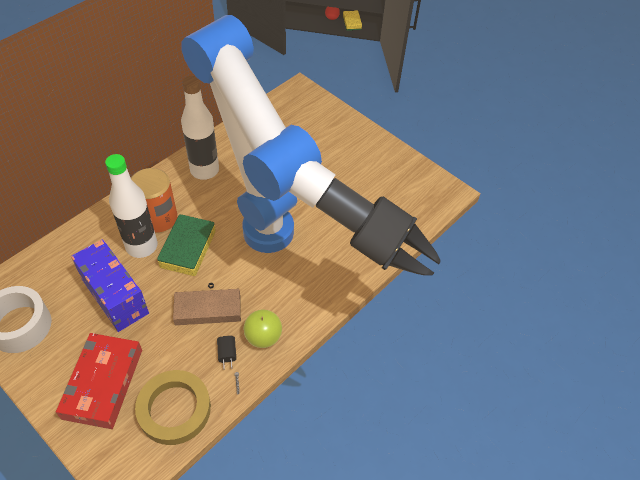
The box at pixel column 100, row 381: how wide? Report lengths in cm. Answer: 9.1 cm.
Determine the physical width of the roll of tape at pixel column 180, row 430. Report lengths in cm. Answer: 11.4 cm.
How long does the box at pixel column 100, row 381 measure from end to end? Report lengths in cm. Answer: 14.4 cm.
